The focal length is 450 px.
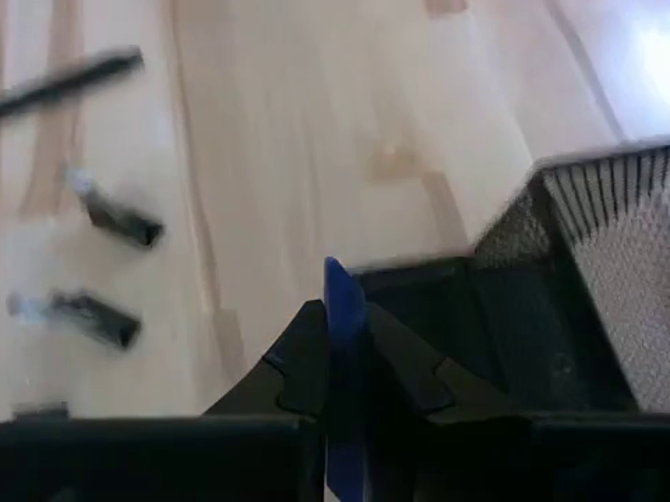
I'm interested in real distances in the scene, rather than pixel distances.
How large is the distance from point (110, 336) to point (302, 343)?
138 mm

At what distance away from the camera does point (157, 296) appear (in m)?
0.20

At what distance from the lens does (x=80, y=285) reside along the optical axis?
0.647 feet

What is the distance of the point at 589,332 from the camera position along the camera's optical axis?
0.641 ft

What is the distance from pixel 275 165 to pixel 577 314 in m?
0.15

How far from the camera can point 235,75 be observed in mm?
238

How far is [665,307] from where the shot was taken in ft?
0.67

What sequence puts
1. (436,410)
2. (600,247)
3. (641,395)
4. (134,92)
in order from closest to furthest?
(436,410) → (641,395) → (600,247) → (134,92)

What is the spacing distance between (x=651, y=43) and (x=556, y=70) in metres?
0.06

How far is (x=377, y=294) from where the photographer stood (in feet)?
0.65

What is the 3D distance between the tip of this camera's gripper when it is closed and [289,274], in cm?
9.4

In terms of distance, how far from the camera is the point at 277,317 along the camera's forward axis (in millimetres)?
194

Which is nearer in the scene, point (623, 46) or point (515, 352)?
point (515, 352)

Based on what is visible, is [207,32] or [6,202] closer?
[6,202]

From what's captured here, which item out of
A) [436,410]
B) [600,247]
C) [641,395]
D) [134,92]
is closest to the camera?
[436,410]

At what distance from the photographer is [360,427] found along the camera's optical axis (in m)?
0.09

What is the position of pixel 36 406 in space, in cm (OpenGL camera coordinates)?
(-12.2, -6.4, -17.8)

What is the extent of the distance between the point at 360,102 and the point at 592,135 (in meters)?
0.12

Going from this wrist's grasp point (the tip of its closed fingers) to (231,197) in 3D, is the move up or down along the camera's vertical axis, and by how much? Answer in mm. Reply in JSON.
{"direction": "up", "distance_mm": 43}

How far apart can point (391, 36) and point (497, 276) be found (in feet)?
0.47

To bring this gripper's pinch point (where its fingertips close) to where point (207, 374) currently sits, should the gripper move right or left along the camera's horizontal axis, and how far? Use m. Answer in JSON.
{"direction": "left", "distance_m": 0.056}

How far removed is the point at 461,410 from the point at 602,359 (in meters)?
0.16

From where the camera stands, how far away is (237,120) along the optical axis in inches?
9.00

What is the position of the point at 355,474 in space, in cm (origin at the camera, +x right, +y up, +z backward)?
(0.4, -4.4, -9.0)

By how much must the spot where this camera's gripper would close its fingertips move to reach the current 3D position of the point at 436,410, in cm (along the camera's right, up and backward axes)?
(1.0, -0.4, 4.8)

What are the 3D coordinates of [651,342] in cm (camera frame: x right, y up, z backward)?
(13.2, -3.8, -19.8)

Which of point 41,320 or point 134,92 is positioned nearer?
point 41,320
